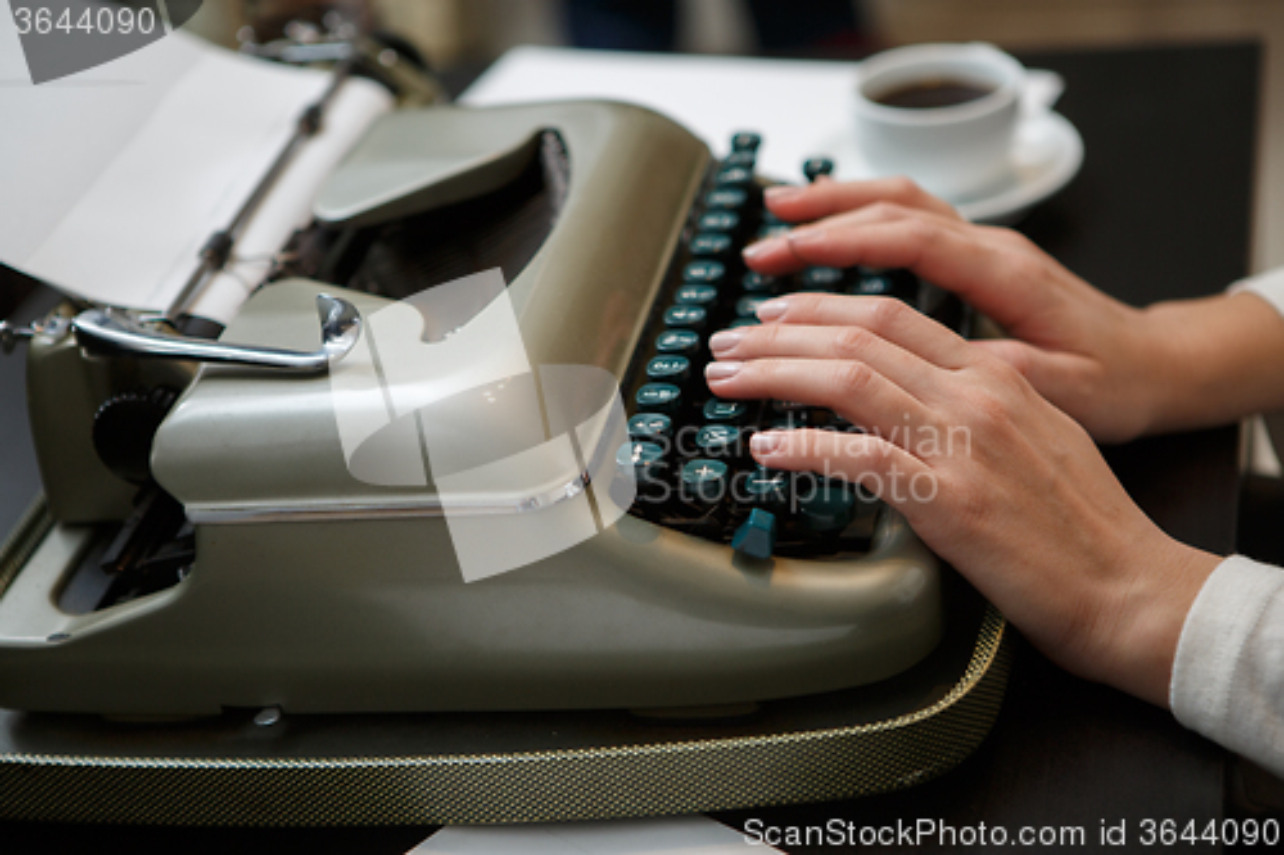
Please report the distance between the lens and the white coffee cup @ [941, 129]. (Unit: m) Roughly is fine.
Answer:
Roughly 0.94 m
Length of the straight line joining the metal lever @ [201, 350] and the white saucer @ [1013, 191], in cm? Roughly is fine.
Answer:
Roughly 50 cm
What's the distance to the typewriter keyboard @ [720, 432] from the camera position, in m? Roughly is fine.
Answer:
Roughly 0.71 m
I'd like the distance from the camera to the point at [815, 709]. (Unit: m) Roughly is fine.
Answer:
Roughly 0.69 m
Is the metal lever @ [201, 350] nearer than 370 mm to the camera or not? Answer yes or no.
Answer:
No
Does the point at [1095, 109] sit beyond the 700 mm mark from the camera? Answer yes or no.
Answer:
Yes
